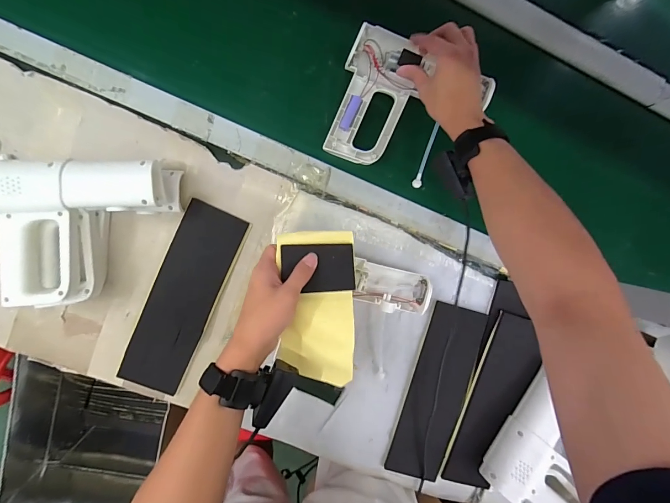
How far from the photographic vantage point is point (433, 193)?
54.2 cm

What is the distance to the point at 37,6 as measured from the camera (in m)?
0.472

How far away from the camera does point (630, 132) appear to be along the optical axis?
57.8 cm

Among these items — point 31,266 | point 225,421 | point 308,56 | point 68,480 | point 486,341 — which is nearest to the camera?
point 225,421

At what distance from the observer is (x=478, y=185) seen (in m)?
0.397

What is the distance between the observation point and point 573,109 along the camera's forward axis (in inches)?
23.78

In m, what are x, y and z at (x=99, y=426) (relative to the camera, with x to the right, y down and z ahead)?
(-0.852, 0.633, 1.230)

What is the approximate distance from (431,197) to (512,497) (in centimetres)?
47.1

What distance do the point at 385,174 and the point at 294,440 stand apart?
0.482 meters

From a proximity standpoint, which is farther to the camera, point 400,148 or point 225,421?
point 400,148

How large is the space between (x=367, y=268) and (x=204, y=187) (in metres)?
0.276

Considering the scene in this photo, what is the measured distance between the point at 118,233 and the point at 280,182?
255 millimetres

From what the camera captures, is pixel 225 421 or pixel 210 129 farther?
pixel 210 129

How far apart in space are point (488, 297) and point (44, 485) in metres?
1.435

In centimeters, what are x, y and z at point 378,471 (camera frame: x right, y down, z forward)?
(7.5, 37.4, 57.9)

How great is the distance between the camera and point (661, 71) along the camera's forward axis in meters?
0.572

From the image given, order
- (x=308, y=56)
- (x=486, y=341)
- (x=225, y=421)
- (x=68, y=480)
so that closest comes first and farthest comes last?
(x=225, y=421) < (x=308, y=56) < (x=486, y=341) < (x=68, y=480)

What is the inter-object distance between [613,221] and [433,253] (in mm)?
370

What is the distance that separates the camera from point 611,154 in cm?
60.7

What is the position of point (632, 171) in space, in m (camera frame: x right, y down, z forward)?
(0.526, -0.142, 0.599)

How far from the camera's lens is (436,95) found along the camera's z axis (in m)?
0.429

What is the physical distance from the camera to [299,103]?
0.531 m
